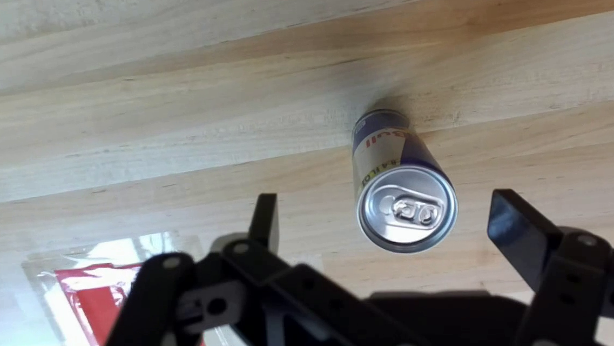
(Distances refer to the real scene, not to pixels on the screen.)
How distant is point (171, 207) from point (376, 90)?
0.702 feet

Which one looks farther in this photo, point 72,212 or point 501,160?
point 72,212

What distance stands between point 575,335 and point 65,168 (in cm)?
40.0

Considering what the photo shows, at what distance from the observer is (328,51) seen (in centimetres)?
30.8

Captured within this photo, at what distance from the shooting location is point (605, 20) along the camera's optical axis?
28.4cm

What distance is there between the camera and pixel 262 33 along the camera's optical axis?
1.008 ft

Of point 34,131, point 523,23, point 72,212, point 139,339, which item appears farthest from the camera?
point 72,212

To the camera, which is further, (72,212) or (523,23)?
(72,212)

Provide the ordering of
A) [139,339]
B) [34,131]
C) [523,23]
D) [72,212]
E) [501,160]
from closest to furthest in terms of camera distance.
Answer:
[139,339], [523,23], [501,160], [34,131], [72,212]

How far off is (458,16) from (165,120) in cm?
25.1

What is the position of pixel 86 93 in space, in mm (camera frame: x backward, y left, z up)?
(-337, 189, 68)

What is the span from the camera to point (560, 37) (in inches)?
11.45

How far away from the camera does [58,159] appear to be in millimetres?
361

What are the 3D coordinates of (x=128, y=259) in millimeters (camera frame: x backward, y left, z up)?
(-395, 177, -86)

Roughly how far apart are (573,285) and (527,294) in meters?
0.333

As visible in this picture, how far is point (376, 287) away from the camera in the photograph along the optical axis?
38.4cm

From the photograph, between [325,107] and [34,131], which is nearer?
[325,107]

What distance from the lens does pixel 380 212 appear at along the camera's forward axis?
8.13 inches

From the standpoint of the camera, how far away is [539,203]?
339mm

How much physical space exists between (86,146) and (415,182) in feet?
0.977

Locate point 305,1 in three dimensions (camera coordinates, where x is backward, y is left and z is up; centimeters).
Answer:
(-29.6, 0.1, 13.1)

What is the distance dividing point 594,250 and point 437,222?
101 millimetres

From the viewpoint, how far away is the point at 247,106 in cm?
32.9
